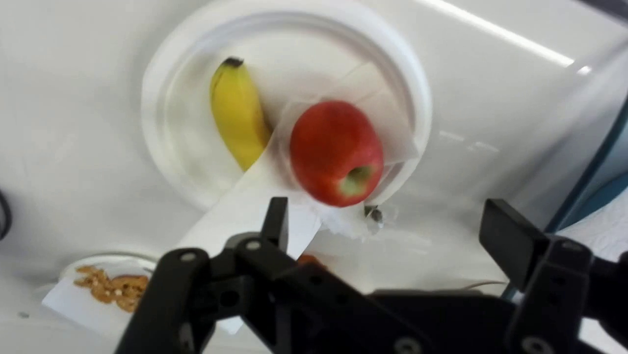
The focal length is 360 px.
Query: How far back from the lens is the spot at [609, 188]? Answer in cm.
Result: 28.5 cm
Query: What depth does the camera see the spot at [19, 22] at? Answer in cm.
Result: 23.5 cm
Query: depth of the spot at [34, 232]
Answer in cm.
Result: 37.5 cm
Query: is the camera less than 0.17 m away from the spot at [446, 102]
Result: No
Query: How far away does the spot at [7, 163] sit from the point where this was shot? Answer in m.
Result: 0.314 m
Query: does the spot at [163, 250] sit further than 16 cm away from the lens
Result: Yes
